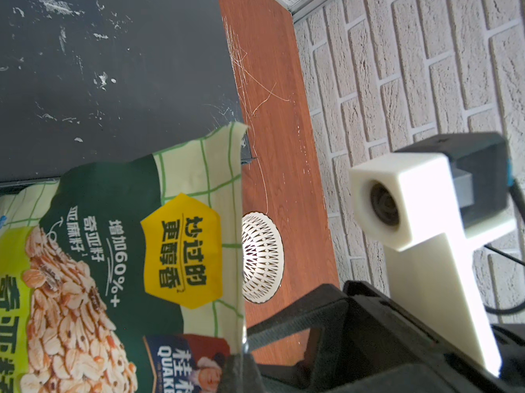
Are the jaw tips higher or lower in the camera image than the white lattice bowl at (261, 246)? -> The jaw tips are lower in the camera image.
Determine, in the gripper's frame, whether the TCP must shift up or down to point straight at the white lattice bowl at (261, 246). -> It's down.
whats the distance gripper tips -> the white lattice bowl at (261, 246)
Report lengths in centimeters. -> My estimate: 30.1 cm.
